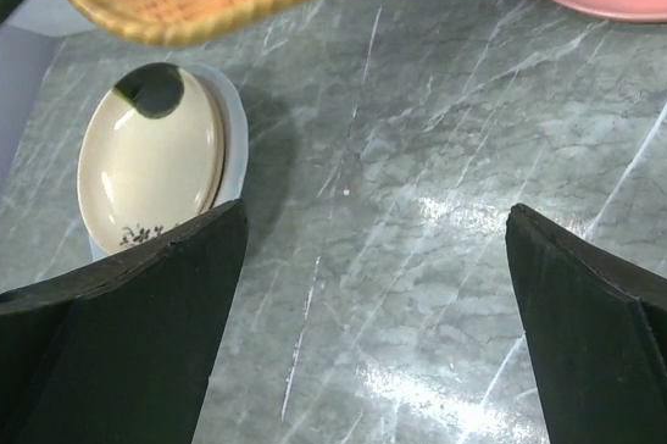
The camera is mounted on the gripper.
[request] L/R offset to the white plate at (224, 92) from the tips? I need it in centimeters.
[reply] left: 11.6 cm
[request] How far into the scene is the white plate at (224, 92), counting from the camera? I need it in centimeters.
[reply] around 34.9 cm
